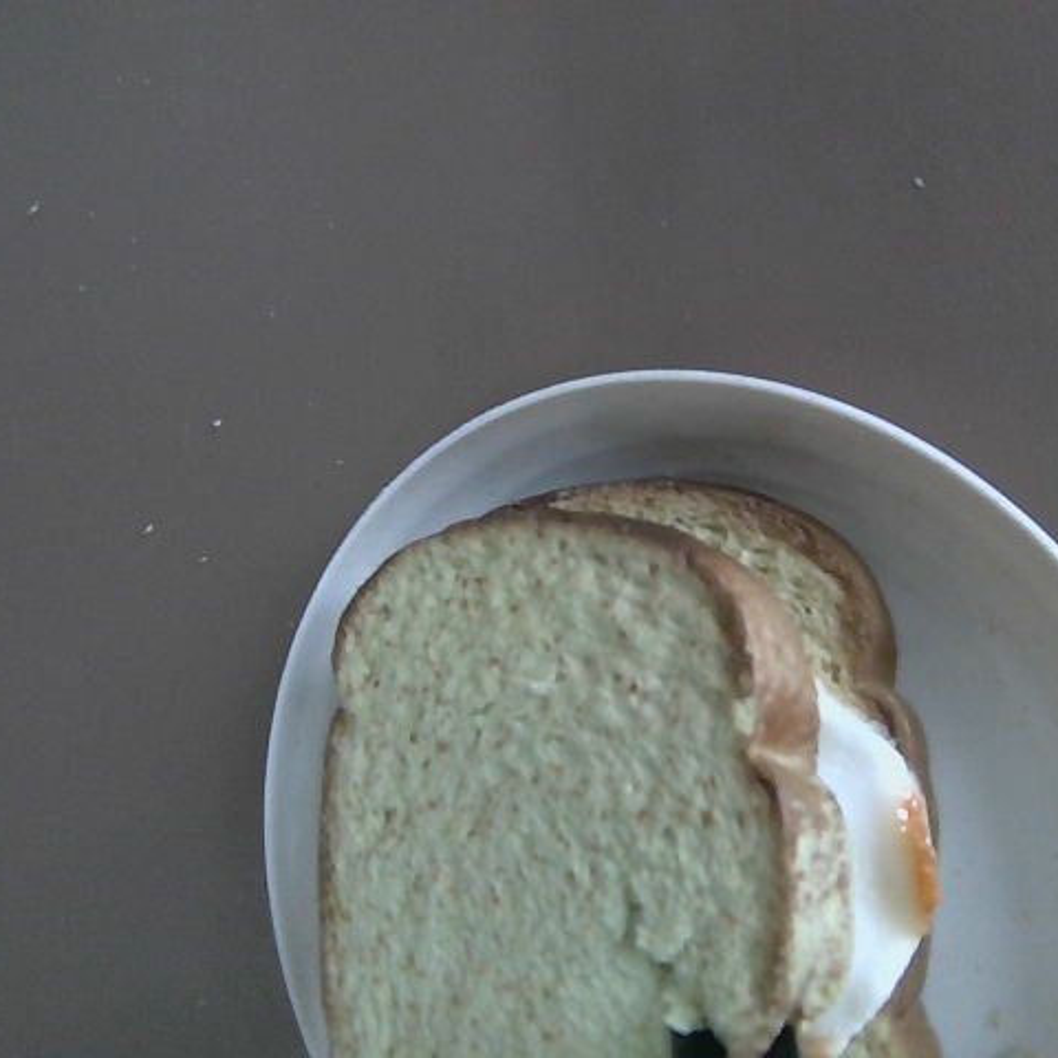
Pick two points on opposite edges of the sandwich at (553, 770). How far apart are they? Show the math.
Physical size ≈ 10.5 cm
Edge pixels: (325, 770), (924, 770)
Size in pixels = 924 − 325 = 599 px
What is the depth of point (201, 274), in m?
0.282
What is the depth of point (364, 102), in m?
0.254
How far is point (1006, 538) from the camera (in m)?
0.170
